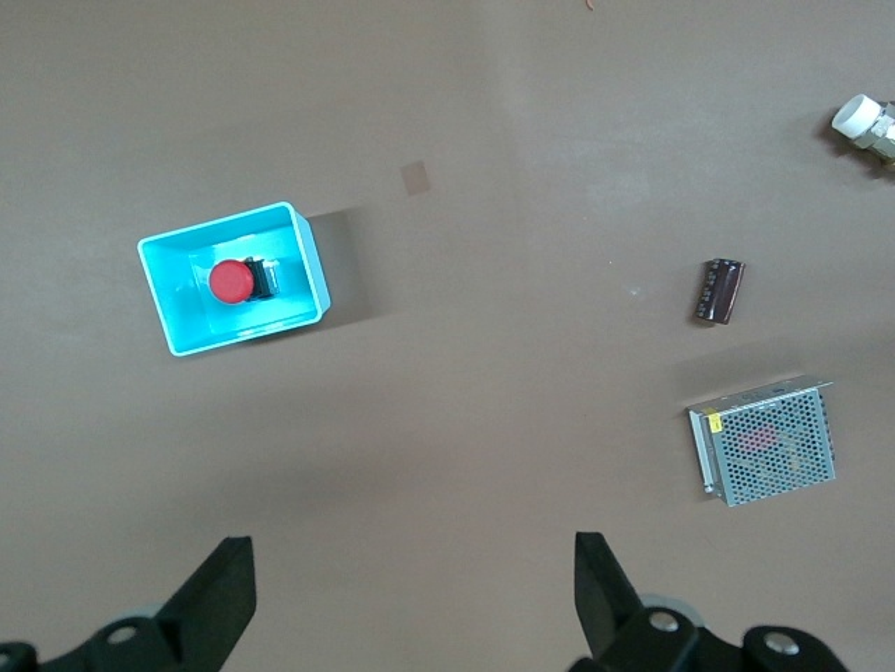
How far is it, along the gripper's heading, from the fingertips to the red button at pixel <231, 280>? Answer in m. 0.315 m.
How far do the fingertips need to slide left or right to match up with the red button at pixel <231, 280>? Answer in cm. Left: 18.2 cm.
